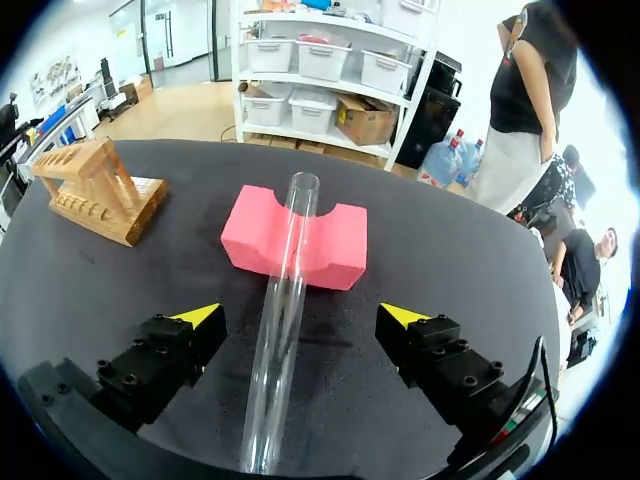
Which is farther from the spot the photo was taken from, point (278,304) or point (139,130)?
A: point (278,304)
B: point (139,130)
B
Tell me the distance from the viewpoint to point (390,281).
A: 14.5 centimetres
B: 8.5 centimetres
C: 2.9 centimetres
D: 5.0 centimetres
A
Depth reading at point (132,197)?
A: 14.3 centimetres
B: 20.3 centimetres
A
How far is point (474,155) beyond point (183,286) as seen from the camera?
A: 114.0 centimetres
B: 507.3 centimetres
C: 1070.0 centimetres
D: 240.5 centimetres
A
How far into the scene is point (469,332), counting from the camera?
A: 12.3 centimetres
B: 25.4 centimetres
A
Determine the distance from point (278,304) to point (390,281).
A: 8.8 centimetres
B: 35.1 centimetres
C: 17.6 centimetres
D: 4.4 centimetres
A
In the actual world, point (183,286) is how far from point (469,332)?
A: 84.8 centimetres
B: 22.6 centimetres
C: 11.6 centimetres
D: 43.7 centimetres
B
